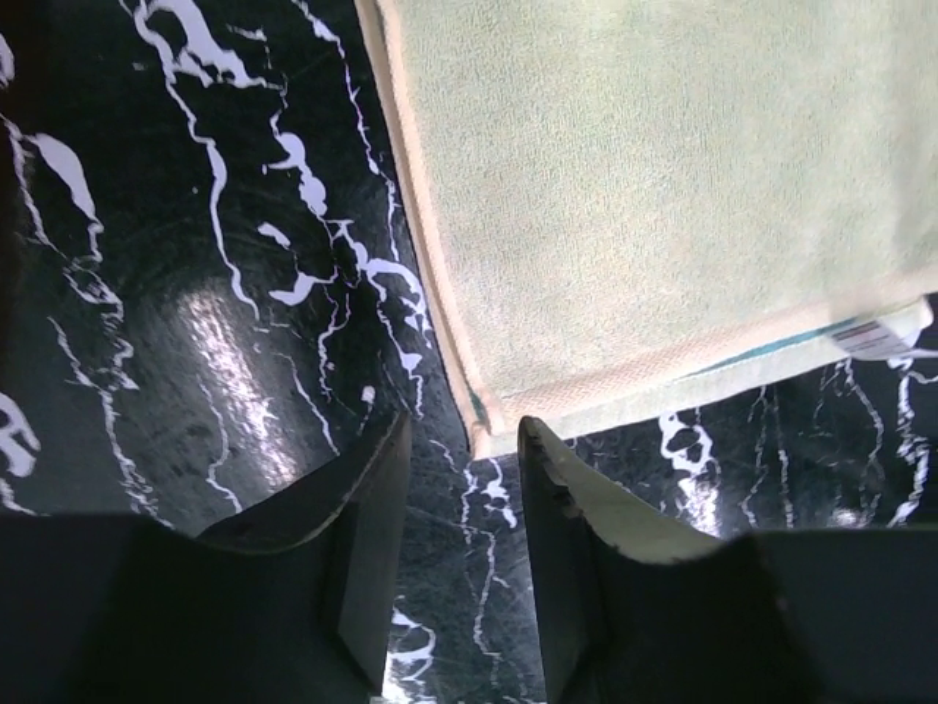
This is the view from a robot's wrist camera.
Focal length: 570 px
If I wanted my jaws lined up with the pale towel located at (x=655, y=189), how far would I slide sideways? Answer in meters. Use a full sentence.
To line the gripper up with the pale towel located at (x=655, y=189), it needs to move 0.075 m right.
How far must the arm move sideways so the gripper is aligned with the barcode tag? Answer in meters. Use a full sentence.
The arm's lateral step to align the jaws with the barcode tag is 0.196 m right.
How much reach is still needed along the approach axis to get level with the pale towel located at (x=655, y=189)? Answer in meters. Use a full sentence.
The along-axis distance from the fingertips to the pale towel located at (x=655, y=189) works out to 0.117 m.
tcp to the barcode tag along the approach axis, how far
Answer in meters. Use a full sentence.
The barcode tag lies ahead of the gripper tips, along the gripper axis, by 0.104 m.
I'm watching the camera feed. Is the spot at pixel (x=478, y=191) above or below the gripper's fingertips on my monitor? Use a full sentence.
The spot at pixel (x=478, y=191) appears above the gripper's fingertips in the camera image.
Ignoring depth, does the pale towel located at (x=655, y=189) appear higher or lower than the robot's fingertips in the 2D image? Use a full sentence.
The pale towel located at (x=655, y=189) is higher in the 2D image.
